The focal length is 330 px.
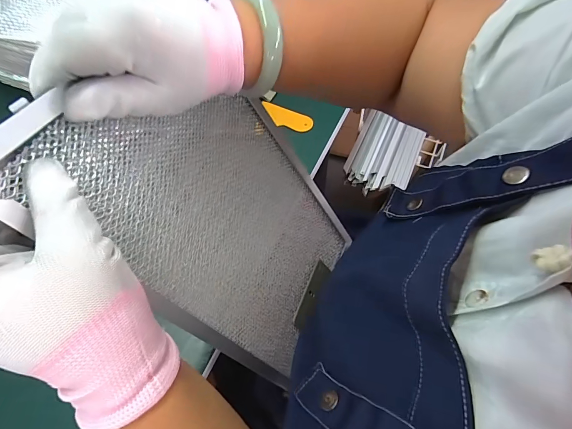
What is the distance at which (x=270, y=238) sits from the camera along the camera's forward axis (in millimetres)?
339

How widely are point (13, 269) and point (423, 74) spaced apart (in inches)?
12.76

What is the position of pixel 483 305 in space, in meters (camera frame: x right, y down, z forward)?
(0.110, 0.051, 0.186)

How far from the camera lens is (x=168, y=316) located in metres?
0.234

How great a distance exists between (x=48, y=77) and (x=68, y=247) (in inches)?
3.74

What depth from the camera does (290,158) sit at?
1.169 feet

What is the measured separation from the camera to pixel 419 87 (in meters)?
0.301

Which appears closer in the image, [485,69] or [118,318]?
[118,318]

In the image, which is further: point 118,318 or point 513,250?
point 513,250

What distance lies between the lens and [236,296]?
0.294m

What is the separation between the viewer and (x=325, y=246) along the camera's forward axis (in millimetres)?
416

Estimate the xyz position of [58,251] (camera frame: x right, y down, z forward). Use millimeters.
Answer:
(-106, 17, 148)

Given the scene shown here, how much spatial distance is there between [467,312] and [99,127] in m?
0.247

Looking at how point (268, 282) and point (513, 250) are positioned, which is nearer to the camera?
point (513, 250)

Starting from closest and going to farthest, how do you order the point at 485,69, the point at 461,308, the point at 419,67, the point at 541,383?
the point at 541,383
the point at 461,308
the point at 485,69
the point at 419,67

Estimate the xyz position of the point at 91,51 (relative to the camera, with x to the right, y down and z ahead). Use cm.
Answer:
(-10.2, -8.5, 16.7)

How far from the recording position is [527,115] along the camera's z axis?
0.219 m

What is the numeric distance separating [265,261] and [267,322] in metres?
0.063

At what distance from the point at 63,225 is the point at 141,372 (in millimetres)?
81

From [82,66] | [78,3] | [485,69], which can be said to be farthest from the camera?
[78,3]

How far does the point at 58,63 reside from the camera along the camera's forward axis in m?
0.167

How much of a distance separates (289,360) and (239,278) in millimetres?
126

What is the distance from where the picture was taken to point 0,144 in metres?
0.155
